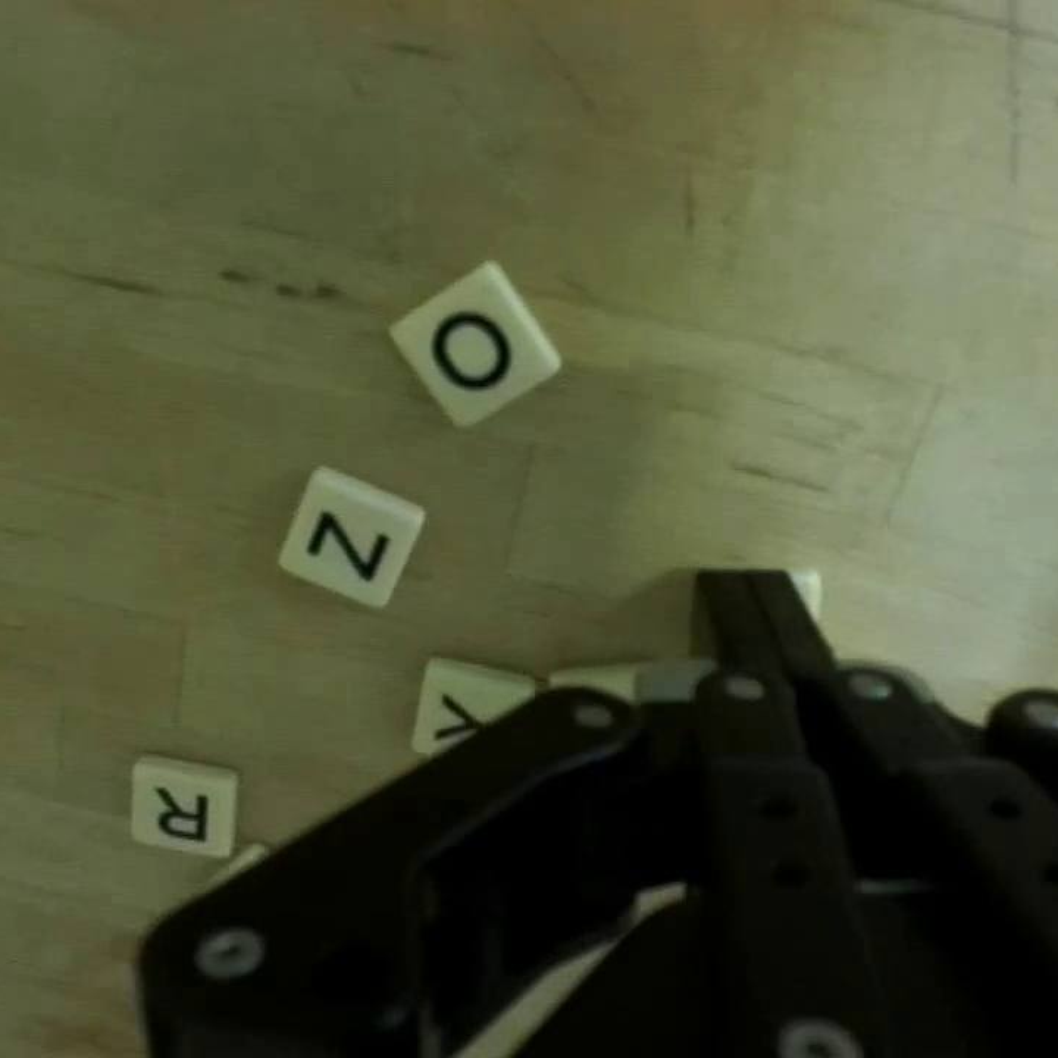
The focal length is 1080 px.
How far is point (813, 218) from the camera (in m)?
0.149
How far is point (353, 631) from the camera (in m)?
0.184
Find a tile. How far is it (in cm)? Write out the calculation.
Location: (472, 343)
Endpoints: (439, 293), (512, 400)
Apparent size = sqrt((512 - 439)^2 + (400 - 293)^2) = 130 px
Actual size ≈ 1.9 cm
Depth = focal length * actual size / apparent size = 1080 * 1.9 / 130 = 15.8 cm
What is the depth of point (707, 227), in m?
0.150
